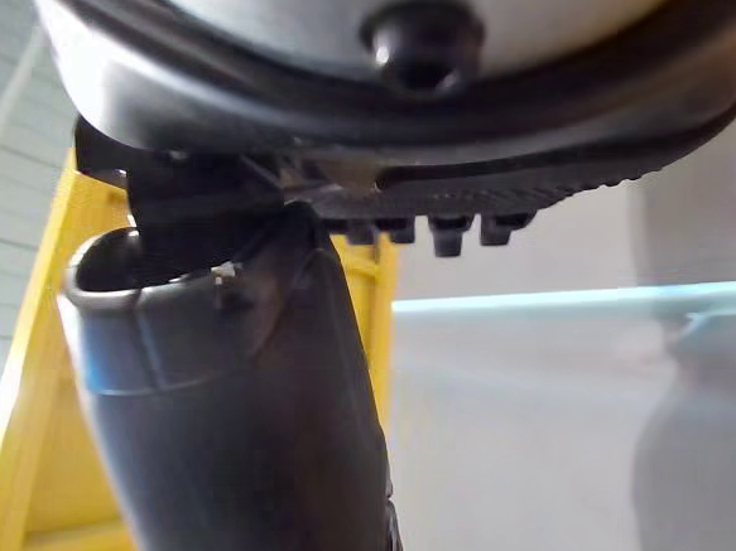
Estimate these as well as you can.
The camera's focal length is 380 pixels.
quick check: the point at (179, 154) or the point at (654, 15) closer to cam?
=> It looks like the point at (654, 15) is nearer.
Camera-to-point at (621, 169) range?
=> Maybe 2.6 inches.
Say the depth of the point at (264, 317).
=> The point at (264, 317) sits about 2.4 inches away.
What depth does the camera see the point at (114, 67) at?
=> That's 2.3 inches.
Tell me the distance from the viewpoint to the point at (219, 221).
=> It's 2.8 inches away.
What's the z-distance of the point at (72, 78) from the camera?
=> Approximately 2.5 inches.
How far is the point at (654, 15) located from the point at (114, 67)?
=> Somewhere around 3.0 inches.
